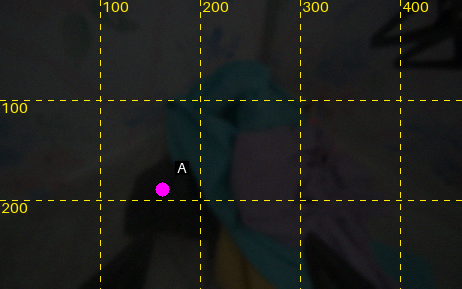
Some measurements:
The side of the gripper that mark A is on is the left.
